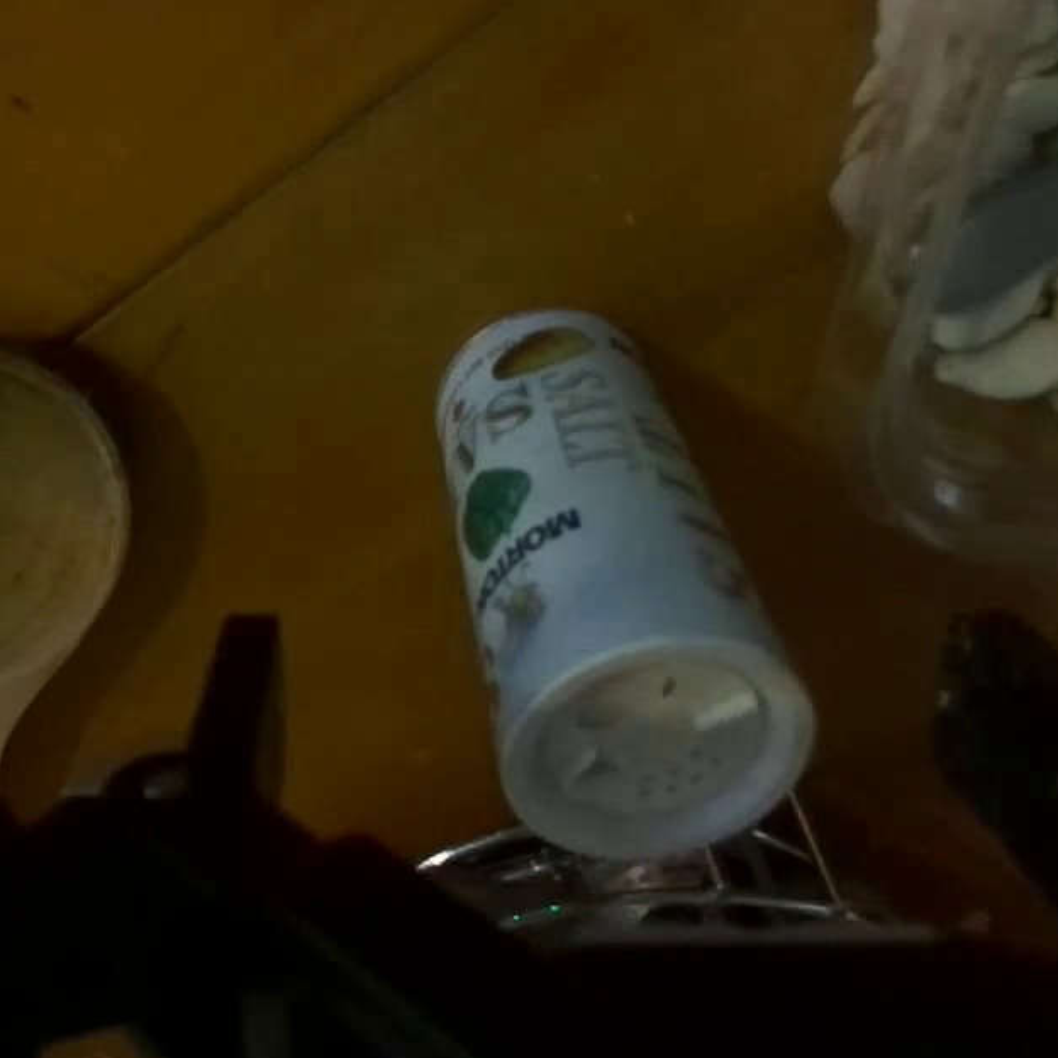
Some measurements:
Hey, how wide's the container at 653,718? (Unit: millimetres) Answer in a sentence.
Measured across, the container at 653,718 comes to 39 mm.
